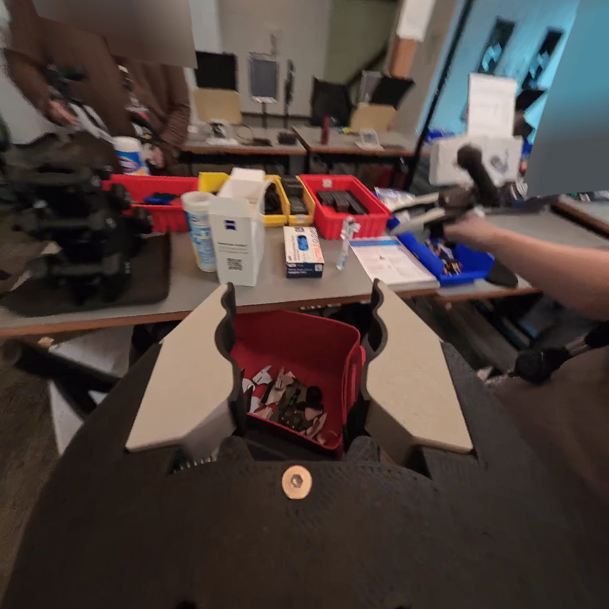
<question>How far is pixel (539, 305) from me, looking through this camera?
A) 6.2 ft B) 10.1 ft</question>
<answer>A)</answer>
<question>Is it the case that pixel (311, 271) lies farther from the camera than pixel (495, 214)?
A) Yes B) No</question>
<answer>B)</answer>
<question>please estimate depth for pixel (43, 143)
A) 12.2 ft B) 18.1 ft C) 8.2 ft D) 5.6 ft</question>
<answer>A)</answer>
<question>Which sits in front relative to the camera, pixel (178, 422) or pixel (323, 313)?
A) pixel (323, 313) B) pixel (178, 422)</question>
<answer>B)</answer>
